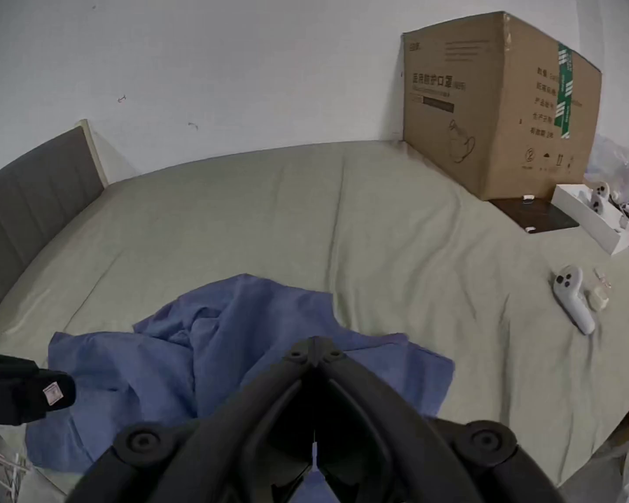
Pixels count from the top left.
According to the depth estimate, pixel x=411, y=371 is 22.3 cm from the camera.
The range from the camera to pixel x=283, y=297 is 31.7 cm.
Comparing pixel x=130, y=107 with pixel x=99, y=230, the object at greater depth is pixel x=130, y=107.
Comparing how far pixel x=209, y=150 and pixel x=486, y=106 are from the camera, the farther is pixel x=209, y=150.
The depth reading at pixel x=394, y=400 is 6.5 cm.
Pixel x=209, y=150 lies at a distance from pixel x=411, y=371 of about 109.2 cm.
